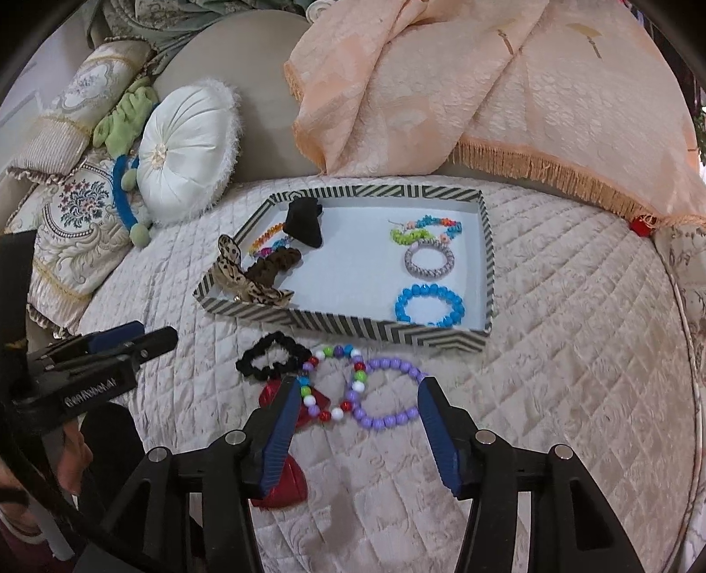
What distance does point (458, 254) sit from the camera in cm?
30.3

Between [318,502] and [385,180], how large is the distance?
47.8 centimetres

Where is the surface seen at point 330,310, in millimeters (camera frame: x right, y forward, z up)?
(-24, 284, -25)

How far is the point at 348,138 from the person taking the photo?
46.1 centimetres

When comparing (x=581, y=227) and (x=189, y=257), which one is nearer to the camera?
(x=581, y=227)

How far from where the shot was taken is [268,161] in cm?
61.6

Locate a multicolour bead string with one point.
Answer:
(328,385)

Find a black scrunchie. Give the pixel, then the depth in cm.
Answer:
(272, 354), 26.1 cm

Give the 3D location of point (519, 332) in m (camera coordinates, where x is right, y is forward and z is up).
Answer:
(0.156, 0.222, -0.040)

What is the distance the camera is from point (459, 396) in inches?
7.76

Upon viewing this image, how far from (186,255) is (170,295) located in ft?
0.348

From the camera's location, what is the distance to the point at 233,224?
486 mm

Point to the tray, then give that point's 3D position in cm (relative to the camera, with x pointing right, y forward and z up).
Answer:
(487,246), at (14.4, 27.0, 4.5)

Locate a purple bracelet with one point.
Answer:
(388, 392)

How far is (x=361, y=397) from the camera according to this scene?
0.698 ft

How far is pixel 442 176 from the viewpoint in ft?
1.471

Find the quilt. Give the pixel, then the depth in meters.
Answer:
[577,354], 0.189 meters

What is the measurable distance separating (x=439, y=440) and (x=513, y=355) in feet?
0.570

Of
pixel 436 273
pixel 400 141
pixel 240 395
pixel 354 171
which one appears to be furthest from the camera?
pixel 354 171

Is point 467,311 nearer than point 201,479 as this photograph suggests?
No

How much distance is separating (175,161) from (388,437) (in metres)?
0.669

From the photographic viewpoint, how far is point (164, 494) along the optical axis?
4.2 cm
